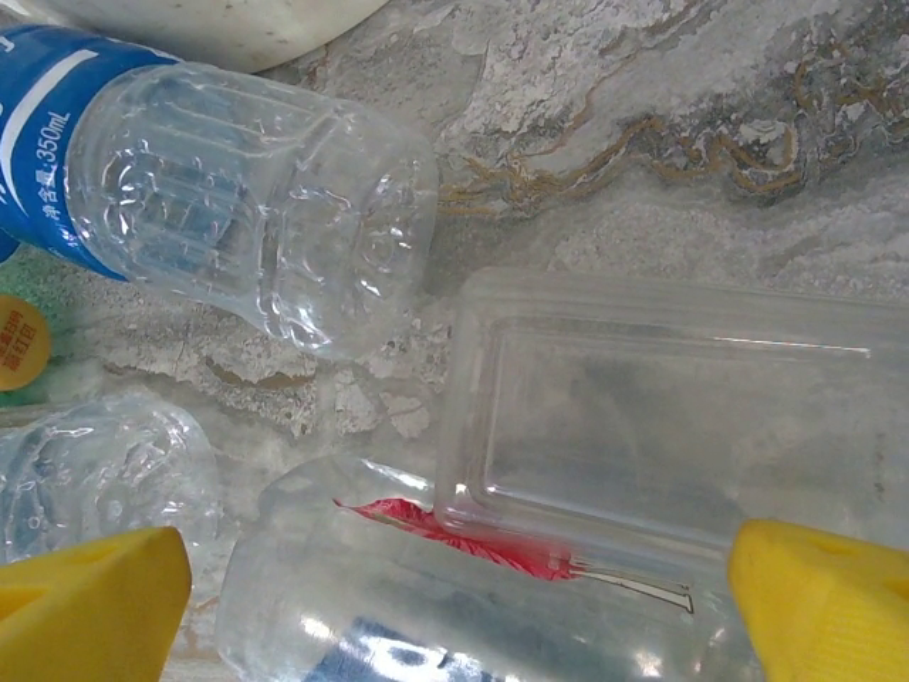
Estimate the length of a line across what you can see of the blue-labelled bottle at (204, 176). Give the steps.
Actual size ≈ 5.4 cm
Edge pixels: (174, 291), (232, 72)
Size in the image = √((232 − 174)² + (291 − 72)²) = 227 px
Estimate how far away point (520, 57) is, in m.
0.169
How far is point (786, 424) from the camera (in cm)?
14.3
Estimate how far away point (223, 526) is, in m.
0.177
